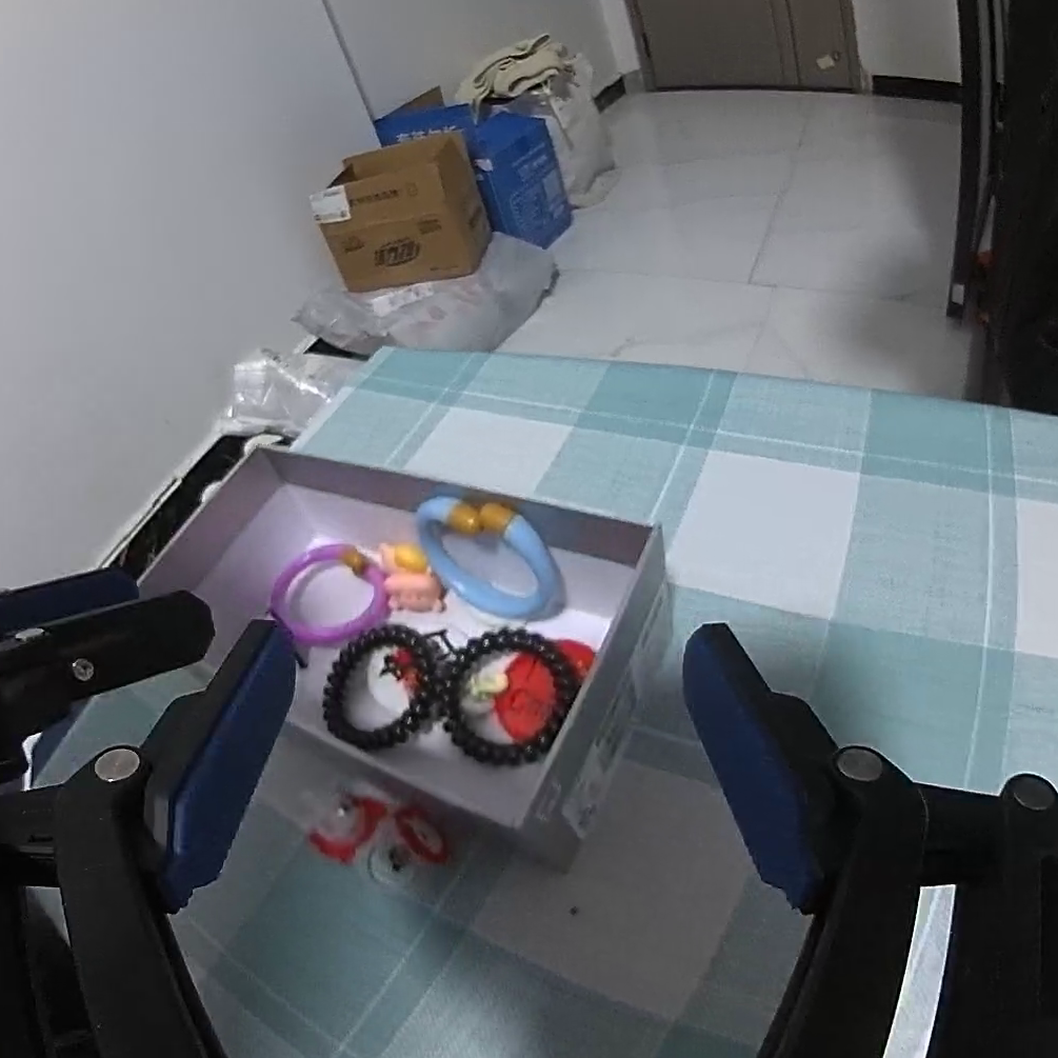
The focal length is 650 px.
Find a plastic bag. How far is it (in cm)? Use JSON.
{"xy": [448, 314], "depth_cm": 106.7}
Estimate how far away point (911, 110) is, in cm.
156.4
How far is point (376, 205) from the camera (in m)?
1.052
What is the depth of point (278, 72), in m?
1.009
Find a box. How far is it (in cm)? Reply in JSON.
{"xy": [401, 219], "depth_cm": 106.1}
